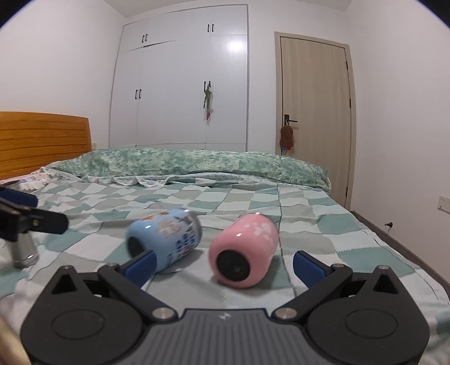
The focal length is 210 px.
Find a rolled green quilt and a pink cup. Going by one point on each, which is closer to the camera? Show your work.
Rolled green quilt: at (183, 162), depth ≈ 105.9 cm
Pink cup: at (245, 250), depth ≈ 24.6 cm
Depths: 24.6 < 105.9
Closer to the camera: pink cup
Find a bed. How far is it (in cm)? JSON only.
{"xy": [323, 225], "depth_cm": 47.4}
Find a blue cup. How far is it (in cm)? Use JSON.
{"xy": [166, 239], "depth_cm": 27.9}
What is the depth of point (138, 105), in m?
2.180
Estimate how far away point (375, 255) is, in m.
0.288
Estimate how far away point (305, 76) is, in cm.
189.2
